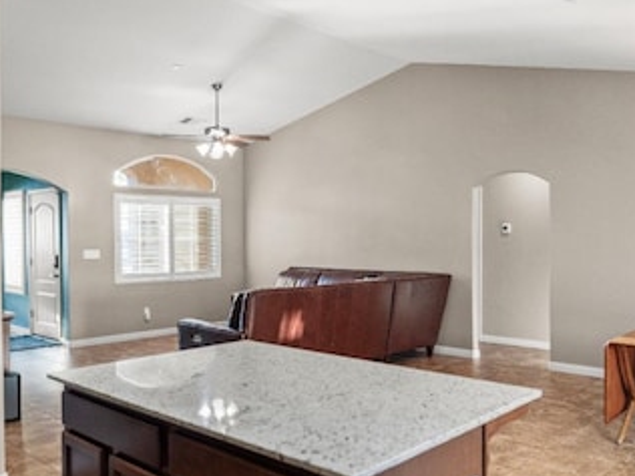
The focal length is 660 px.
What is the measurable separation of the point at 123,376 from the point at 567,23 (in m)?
3.46

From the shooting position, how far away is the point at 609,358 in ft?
13.2

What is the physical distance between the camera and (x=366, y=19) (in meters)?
5.09

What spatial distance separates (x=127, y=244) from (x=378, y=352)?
12.2ft

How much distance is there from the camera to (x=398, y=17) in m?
4.85

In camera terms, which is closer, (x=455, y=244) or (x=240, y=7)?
(x=240, y=7)

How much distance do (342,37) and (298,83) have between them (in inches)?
62.0

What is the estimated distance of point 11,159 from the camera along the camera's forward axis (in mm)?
7602

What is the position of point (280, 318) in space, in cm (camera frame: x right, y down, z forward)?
(-29, 67, 560)

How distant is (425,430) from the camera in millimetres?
1665

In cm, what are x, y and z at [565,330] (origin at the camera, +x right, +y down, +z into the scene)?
(238, 88, 612)

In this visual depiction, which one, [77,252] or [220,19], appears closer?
[220,19]

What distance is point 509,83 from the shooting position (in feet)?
21.5

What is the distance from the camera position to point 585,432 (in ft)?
14.2

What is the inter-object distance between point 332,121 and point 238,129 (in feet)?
4.40

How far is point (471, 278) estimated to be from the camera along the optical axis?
700cm

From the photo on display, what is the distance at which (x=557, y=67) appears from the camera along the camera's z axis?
5950 mm

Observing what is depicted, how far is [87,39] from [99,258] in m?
3.20

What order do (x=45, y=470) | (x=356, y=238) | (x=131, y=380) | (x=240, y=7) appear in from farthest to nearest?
(x=356, y=238)
(x=240, y=7)
(x=45, y=470)
(x=131, y=380)

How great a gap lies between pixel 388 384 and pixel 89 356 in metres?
5.85

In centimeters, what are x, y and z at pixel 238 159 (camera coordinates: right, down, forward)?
(-110, -111, 959)

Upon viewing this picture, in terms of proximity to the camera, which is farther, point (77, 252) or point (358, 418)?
point (77, 252)

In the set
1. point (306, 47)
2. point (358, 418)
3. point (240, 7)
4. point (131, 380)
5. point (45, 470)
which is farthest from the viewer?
point (306, 47)
